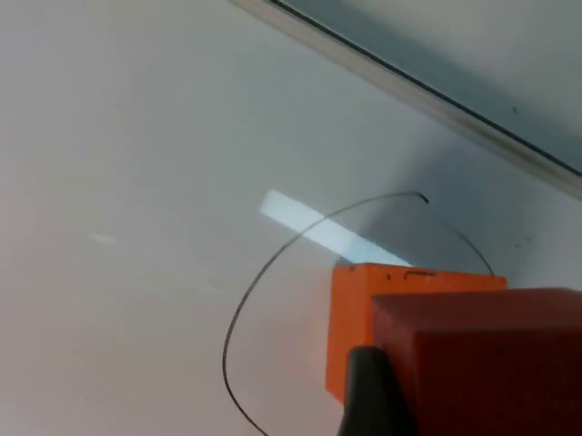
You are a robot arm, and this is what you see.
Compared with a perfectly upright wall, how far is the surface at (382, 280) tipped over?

84 deg

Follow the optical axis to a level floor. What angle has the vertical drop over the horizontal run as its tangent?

79 deg

